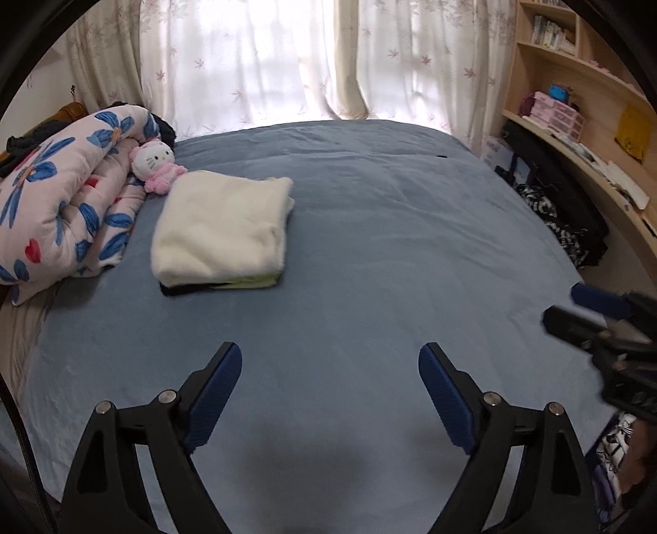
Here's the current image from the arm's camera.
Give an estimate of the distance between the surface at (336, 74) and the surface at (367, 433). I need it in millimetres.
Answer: 1291 mm
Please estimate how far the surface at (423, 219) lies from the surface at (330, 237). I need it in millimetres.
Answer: 245 mm
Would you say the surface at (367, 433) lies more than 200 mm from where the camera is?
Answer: yes
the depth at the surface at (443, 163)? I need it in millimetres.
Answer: 799 mm
